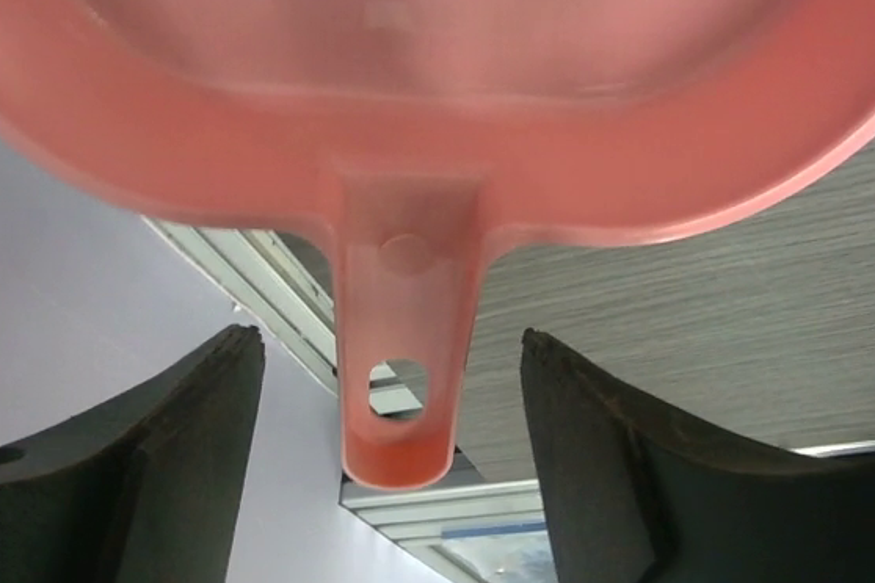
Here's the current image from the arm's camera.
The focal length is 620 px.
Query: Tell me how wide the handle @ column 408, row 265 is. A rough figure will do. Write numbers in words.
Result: three centimetres
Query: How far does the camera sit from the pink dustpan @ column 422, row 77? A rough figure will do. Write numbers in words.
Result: twelve centimetres
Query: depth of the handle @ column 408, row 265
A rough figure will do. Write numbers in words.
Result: eleven centimetres
